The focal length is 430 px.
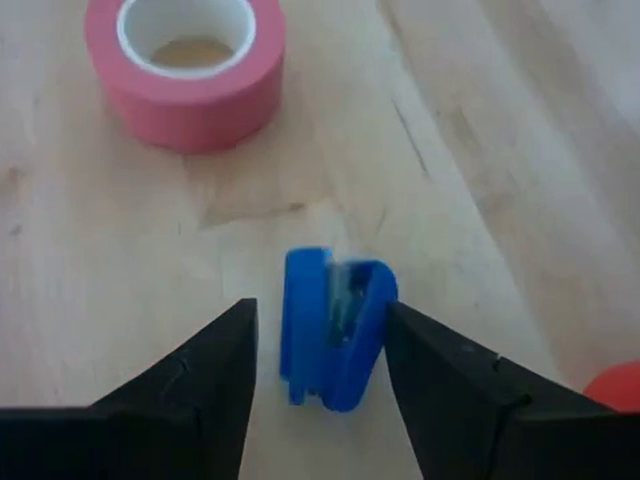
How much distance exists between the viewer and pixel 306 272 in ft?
0.354

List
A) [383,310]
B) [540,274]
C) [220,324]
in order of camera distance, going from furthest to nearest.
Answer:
[540,274] → [383,310] → [220,324]

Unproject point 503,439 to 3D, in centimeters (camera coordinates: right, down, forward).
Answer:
(2.5, 2.7, 6.1)

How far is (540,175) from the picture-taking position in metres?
0.158

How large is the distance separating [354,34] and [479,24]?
0.054 metres

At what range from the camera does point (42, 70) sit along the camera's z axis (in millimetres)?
142

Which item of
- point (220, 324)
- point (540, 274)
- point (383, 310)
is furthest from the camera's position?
point (540, 274)

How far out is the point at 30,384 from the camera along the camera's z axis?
0.350 feet

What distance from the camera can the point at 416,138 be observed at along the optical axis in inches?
6.12

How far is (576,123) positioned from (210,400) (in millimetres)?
169

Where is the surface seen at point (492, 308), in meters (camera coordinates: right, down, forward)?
(0.052, 0.021, 0.136)

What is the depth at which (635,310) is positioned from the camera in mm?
144

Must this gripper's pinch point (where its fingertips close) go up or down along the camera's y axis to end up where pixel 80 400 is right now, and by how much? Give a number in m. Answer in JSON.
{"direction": "down", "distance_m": 0.022}

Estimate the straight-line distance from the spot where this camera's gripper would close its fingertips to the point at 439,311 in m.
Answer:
0.042

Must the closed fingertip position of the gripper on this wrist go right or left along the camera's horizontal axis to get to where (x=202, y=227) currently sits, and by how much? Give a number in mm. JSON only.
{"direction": "left", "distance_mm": 37}

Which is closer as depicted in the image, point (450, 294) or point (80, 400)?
point (80, 400)

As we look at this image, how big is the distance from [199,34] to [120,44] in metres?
0.030

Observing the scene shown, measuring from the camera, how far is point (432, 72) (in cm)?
16.8

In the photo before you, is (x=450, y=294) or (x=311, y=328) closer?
(x=311, y=328)

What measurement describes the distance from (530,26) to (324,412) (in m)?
0.174

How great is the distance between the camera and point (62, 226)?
0.123m

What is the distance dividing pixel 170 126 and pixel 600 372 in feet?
0.483

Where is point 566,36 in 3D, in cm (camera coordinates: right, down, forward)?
(10.1, -8.4, 18.6)

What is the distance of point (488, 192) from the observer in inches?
5.97

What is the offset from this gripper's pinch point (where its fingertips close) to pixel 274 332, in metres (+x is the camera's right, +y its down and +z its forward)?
(-0.014, 0.006, 0.013)

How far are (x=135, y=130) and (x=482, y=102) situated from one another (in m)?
0.124
